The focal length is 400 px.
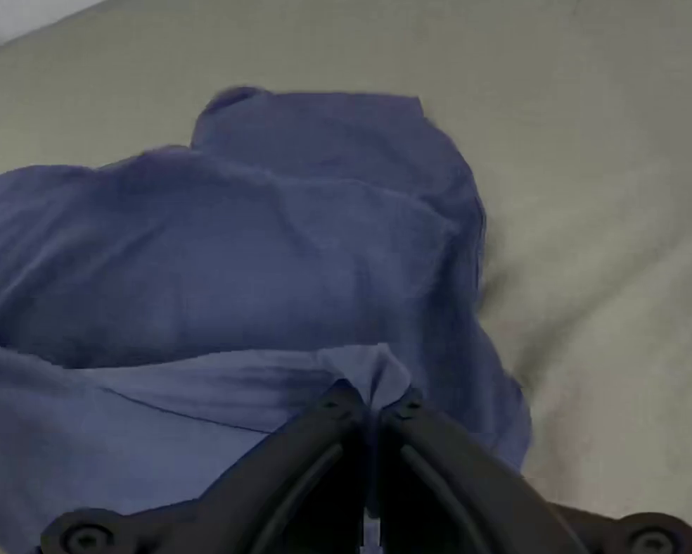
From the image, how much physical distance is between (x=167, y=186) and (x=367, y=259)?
0.484ft

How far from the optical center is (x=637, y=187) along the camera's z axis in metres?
0.222

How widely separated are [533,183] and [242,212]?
0.189 metres

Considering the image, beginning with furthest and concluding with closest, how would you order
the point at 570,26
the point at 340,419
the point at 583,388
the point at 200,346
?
the point at 570,26
the point at 200,346
the point at 583,388
the point at 340,419

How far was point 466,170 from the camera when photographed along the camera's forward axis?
0.775 feet

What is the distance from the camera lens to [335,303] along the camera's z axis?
0.208 meters

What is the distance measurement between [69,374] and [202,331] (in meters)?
0.094

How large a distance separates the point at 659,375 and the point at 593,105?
0.727 feet

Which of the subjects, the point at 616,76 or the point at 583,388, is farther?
the point at 616,76

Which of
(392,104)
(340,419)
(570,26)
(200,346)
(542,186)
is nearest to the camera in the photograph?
(340,419)

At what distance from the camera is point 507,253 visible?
22.1cm

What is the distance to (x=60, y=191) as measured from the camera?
26.2 centimetres

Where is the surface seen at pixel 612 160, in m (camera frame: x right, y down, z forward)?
(0.192, -0.078, 0.237)

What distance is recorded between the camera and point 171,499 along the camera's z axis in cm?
17.6

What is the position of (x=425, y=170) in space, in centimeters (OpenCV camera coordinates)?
(4.9, -6.5, 23.7)

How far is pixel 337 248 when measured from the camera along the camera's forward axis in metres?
0.218

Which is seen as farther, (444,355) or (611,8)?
(611,8)

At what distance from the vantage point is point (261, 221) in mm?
232

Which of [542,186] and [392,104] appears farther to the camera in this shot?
[392,104]

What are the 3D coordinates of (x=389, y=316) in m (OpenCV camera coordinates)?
(0.022, 0.020, 0.201)

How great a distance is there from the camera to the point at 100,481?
7.18 inches

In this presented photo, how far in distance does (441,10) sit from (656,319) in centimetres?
39.9

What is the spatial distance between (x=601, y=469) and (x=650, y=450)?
0.097 feet
